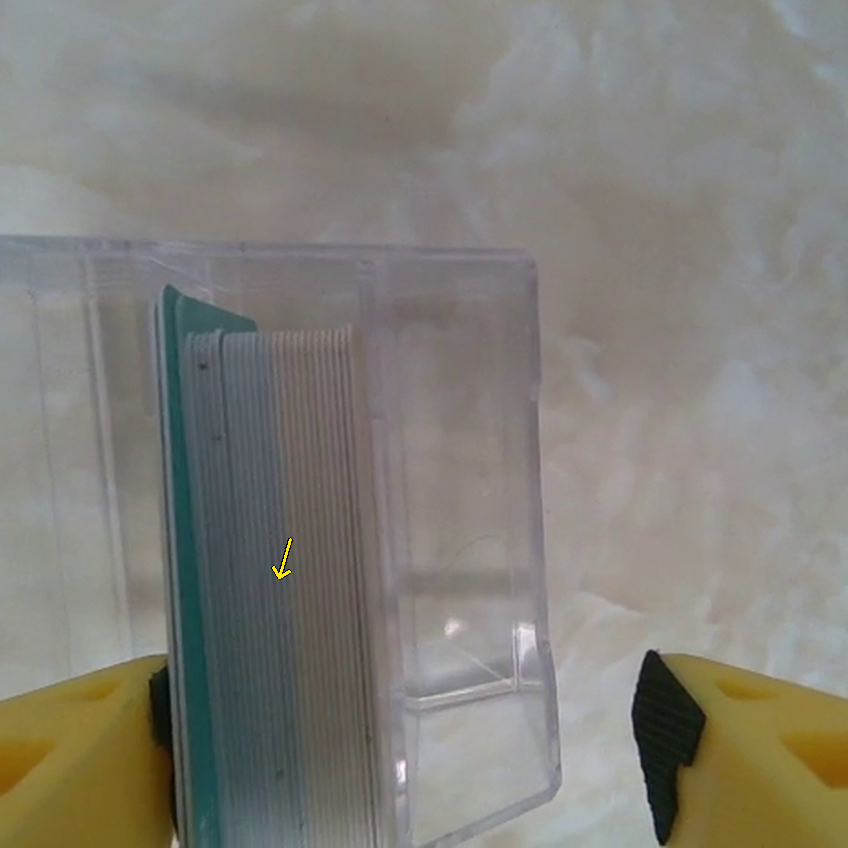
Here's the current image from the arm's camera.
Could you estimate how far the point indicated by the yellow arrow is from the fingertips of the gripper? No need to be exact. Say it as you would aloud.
One inch.
